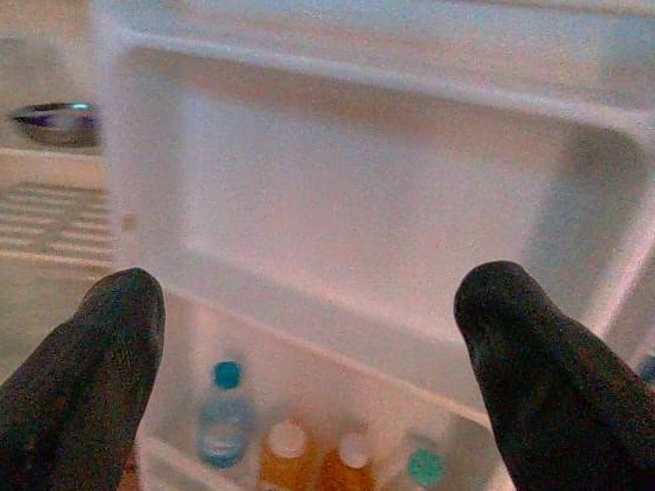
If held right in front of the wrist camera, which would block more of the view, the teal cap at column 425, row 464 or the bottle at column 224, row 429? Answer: the bottle
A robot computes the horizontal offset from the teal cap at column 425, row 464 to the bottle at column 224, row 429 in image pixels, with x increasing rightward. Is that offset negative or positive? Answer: negative
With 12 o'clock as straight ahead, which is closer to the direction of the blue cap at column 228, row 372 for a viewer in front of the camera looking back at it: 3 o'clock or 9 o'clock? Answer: 3 o'clock
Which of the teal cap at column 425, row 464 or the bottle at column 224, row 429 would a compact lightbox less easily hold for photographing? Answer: the bottle
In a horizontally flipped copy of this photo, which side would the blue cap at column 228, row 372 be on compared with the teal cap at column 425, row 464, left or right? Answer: right
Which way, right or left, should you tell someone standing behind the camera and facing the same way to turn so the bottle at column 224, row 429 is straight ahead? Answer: left
